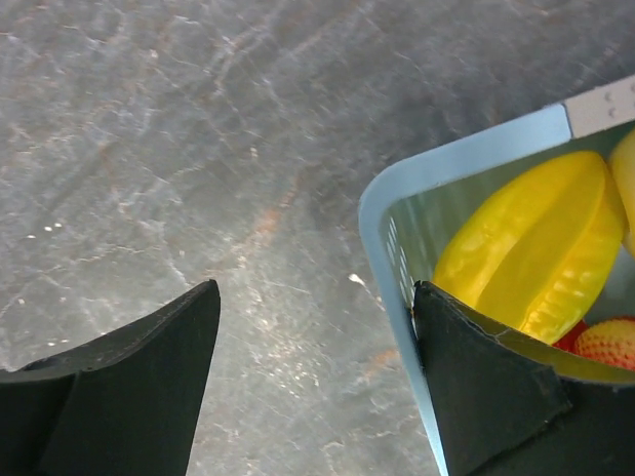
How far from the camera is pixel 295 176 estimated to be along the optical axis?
0.21 m

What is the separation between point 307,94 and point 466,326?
0.14 meters

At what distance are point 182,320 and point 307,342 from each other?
13.0 cm

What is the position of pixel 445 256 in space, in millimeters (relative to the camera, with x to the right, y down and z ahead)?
(55, 8, 170)

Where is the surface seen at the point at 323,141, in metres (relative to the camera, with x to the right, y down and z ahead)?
(0.003, -0.049, 0.202)

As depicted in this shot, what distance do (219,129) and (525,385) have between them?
7.24 inches

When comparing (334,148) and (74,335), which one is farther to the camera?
(74,335)

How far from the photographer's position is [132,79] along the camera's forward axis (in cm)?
20.9

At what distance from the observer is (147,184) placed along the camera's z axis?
22.1cm

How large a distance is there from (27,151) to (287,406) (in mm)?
212

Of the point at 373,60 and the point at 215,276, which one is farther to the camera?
the point at 215,276

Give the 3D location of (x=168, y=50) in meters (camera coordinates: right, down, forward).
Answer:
(-0.076, -0.095, 0.203)

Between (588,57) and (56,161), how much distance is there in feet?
0.90

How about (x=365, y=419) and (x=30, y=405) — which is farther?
(x=365, y=419)

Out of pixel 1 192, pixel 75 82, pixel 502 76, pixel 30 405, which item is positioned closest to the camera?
pixel 30 405

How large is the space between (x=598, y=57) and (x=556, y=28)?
0.075ft

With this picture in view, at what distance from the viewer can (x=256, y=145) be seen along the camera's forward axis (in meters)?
0.21

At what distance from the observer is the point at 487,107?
0.19m

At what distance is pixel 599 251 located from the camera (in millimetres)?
150

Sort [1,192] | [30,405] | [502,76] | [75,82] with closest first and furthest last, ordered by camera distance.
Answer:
[30,405], [502,76], [75,82], [1,192]

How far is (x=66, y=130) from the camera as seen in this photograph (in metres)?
0.22

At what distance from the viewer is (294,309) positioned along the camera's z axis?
0.738ft

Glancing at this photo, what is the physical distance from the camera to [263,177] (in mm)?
211
